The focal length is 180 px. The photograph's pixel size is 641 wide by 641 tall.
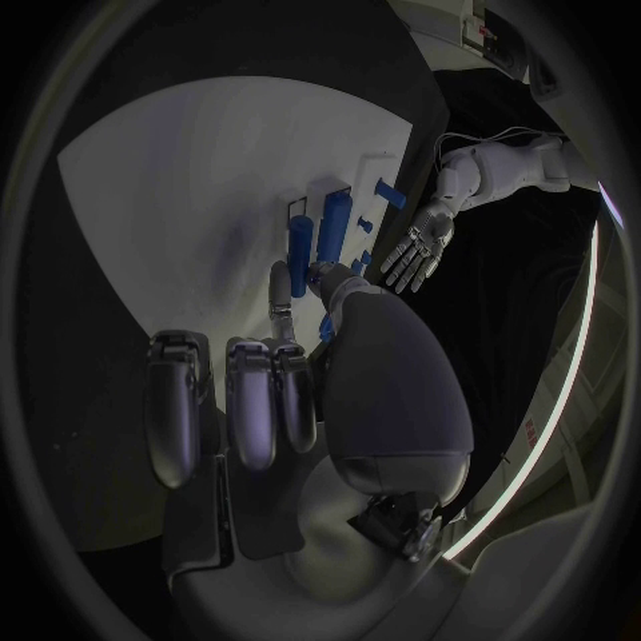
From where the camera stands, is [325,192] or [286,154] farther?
[325,192]

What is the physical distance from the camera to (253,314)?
167mm

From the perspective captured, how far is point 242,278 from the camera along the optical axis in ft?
0.436

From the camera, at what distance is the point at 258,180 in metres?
0.097

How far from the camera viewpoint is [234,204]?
9.4cm

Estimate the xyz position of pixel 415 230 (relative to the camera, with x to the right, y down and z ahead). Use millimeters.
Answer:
(214, -155, 333)

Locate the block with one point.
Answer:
(301, 254)

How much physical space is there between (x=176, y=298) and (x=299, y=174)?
4.37 inches

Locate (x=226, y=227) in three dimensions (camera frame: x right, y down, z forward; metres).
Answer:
(-0.056, -0.046, 0.098)

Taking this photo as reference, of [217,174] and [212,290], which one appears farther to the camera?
[212,290]

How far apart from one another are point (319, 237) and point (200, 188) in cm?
10.5

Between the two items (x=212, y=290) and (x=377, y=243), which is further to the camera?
(x=377, y=243)

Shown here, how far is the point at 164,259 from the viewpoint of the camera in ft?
0.247

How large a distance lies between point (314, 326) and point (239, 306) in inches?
8.34

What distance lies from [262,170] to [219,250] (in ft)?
0.161

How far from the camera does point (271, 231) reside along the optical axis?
0.431 ft

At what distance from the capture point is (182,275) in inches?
3.51

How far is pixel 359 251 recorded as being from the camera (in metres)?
0.320
